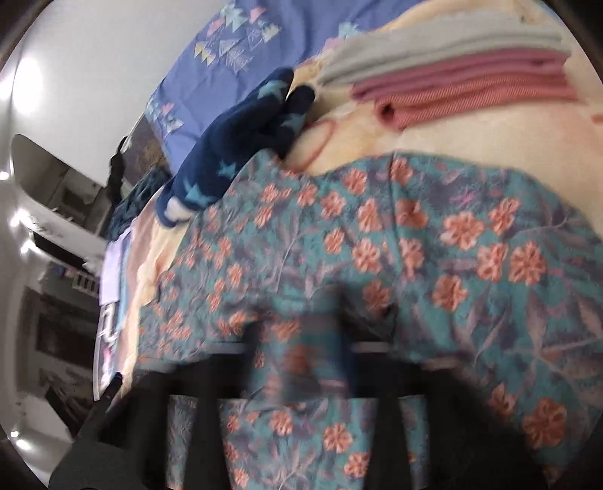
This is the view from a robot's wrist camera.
sensor-to-pixel (196, 60) distance:
657 mm
pixel (325, 255) depth (from camera):
152 mm
lens-to-pixel (360, 214) distance:
141 mm
depth of pixel (335, 186):
159 mm
straight-line distance pixel (225, 86) to pixel (196, 60):
206 mm
pixel (189, 208) distance from lens:
332 mm
